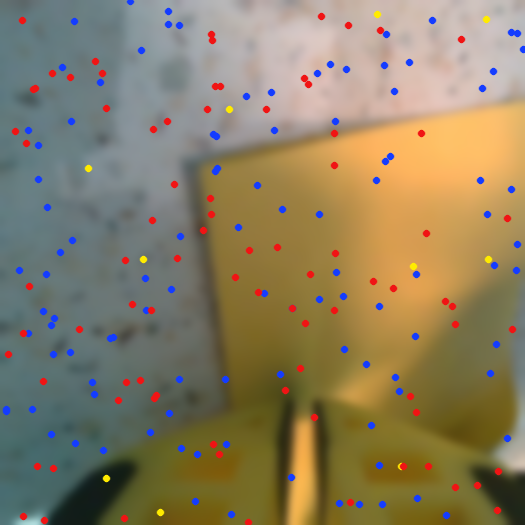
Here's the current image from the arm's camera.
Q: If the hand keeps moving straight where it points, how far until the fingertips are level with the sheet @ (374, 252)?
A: That'd be 1.4cm.
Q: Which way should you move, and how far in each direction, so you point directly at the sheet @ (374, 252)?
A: 1.5cm right and 3.4cm up, roughly.
